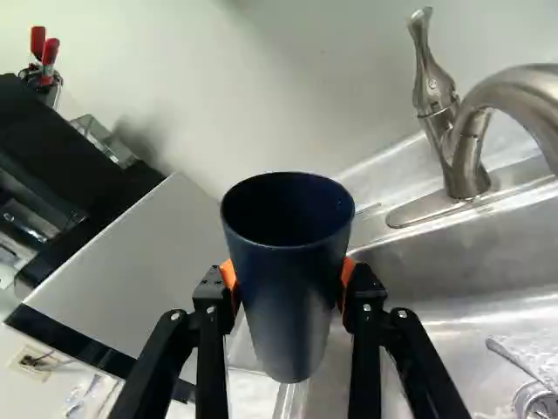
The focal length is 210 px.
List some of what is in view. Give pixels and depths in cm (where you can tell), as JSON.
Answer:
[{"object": "tap", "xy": [471, 144], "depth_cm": 23.2}, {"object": "dark blue cup", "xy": [293, 313]}]

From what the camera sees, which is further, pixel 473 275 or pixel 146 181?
pixel 146 181

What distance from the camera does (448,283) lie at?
376 mm

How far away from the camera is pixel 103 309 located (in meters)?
0.311

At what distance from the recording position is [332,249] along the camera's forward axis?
0.302ft

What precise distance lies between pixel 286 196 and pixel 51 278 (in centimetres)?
36.9

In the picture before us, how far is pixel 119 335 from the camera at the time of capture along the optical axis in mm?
315

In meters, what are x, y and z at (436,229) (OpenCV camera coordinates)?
(0.240, 0.020, 0.330)

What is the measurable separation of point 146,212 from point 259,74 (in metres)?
0.341

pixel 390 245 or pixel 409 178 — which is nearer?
pixel 390 245

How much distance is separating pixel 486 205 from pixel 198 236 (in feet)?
1.702

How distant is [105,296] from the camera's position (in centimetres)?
31.8

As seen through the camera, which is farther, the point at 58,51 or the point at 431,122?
the point at 58,51

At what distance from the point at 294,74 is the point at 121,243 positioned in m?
0.427

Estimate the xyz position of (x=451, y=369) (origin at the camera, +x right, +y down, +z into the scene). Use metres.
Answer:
(0.284, 0.264, 0.349)

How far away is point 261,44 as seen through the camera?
0.360 metres

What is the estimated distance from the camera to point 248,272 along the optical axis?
9.4cm

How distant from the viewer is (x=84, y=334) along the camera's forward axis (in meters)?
0.296
